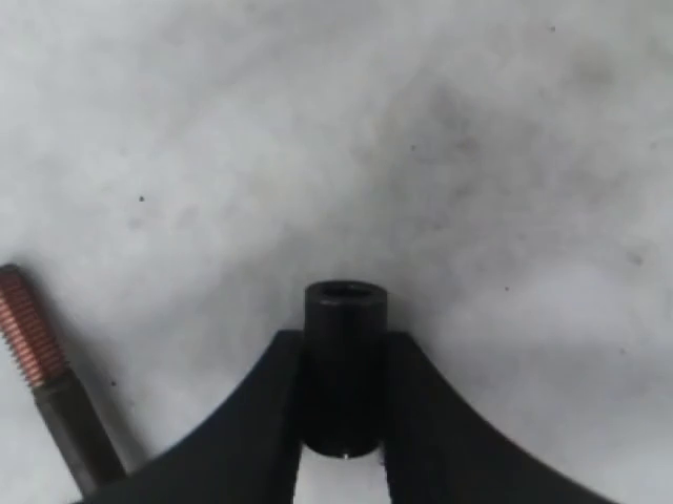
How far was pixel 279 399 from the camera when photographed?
85 millimetres

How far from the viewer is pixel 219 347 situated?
123mm

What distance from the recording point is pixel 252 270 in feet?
0.40

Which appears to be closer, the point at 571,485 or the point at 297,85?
the point at 571,485

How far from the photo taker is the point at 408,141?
0.12m

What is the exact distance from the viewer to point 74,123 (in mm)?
116

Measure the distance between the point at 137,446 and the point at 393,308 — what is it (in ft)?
0.23

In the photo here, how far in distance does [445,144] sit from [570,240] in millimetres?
37

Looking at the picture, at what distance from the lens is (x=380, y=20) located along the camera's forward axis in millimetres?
114

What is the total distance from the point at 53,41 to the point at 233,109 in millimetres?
41

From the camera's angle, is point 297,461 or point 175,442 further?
point 175,442

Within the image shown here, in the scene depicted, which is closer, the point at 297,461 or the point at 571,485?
the point at 571,485

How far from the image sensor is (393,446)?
101mm

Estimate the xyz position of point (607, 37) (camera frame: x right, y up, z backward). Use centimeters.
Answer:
(5.9, 4.2, -11.5)

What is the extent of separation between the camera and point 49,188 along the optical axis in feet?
0.39

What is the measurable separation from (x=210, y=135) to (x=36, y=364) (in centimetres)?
6.3

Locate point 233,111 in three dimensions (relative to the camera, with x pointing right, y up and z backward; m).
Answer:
(-0.023, 0.026, -0.117)
